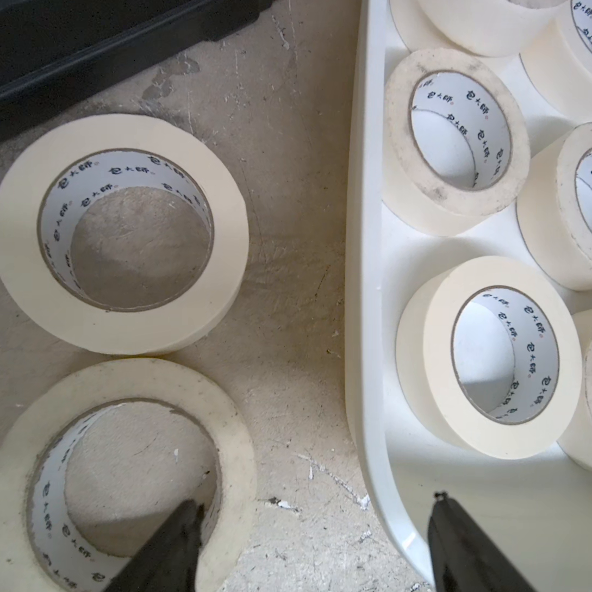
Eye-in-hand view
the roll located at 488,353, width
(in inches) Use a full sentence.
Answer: To fit around the roll located at 488,353, the fingers should spread 4.8 in.
